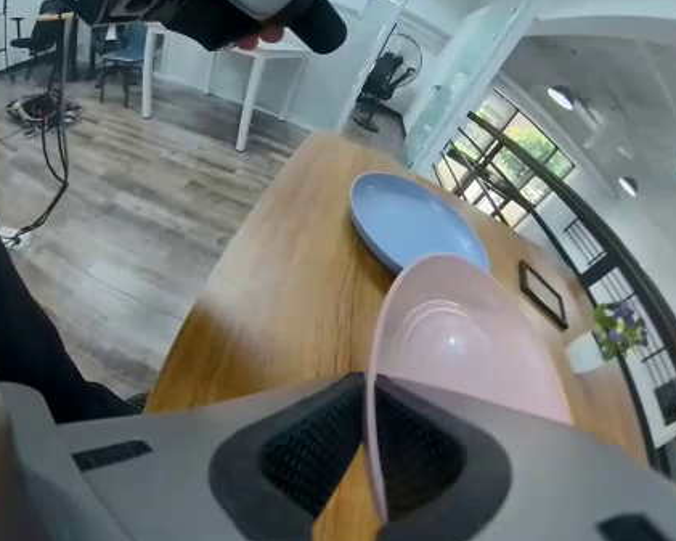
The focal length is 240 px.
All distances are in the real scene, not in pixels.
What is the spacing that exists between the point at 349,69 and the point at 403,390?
2654 mm

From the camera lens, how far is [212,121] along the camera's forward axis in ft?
6.011

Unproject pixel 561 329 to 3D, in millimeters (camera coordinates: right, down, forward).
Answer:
(461, 131, 380)

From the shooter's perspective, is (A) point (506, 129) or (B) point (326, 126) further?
(A) point (506, 129)

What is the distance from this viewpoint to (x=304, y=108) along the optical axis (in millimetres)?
2232

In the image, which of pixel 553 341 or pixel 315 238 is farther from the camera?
pixel 553 341

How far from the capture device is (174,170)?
1.317m

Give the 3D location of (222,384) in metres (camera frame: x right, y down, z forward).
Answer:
(-0.083, 0.080, 0.158)

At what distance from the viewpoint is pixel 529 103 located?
316.2 cm

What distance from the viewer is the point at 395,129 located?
3886 mm

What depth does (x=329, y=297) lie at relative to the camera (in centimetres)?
23.7

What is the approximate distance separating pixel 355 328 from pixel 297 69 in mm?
2658

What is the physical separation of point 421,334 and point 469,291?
6.5 centimetres

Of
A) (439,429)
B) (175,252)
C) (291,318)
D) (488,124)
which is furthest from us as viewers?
(488,124)

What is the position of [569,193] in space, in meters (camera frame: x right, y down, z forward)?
(1.104, -0.370, 0.835)

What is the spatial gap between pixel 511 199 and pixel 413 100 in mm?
3104

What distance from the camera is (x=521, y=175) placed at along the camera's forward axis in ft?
15.180

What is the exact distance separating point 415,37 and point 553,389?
5.049 metres

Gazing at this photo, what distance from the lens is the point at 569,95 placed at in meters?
2.268

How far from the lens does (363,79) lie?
76.89 inches

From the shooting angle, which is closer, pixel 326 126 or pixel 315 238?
pixel 315 238

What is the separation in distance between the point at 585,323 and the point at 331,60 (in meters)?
2.647

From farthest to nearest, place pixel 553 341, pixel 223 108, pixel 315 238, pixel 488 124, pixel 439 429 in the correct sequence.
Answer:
pixel 223 108
pixel 488 124
pixel 553 341
pixel 315 238
pixel 439 429
